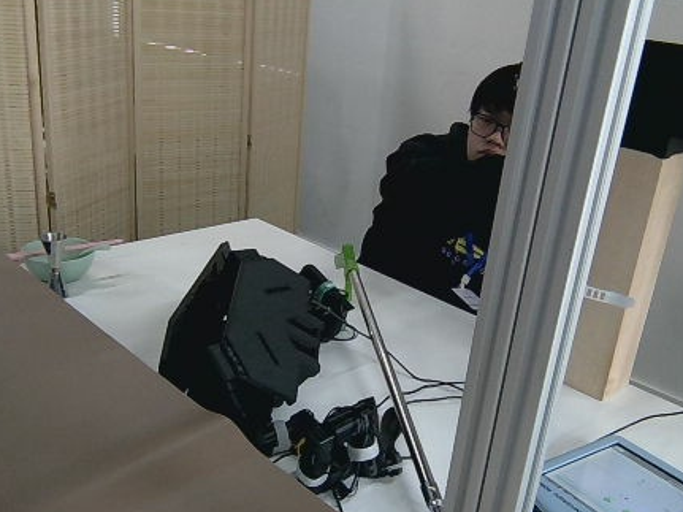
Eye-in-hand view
(1) 1.2 metres — is the point at (80, 38) closer than that to the camera?
Solution: No
(2) 1 metre — is the point at (240, 138) closer than that to the camera?
Solution: No
(3) 0.56 metres — is the point at (583, 179) closer than that to the camera?
Solution: Yes
(4) 3 metres — is the point at (300, 27) closer than that to the camera?
Solution: Yes
(5) 2.3 metres — is the point at (53, 5) closer than that to the camera?
Solution: Yes
(6) 0.3 metres — is the point at (557, 87) closer than that to the camera?
Solution: No
(7) Give me the range from the camera to the point at (184, 186).
Solution: 2.40 metres
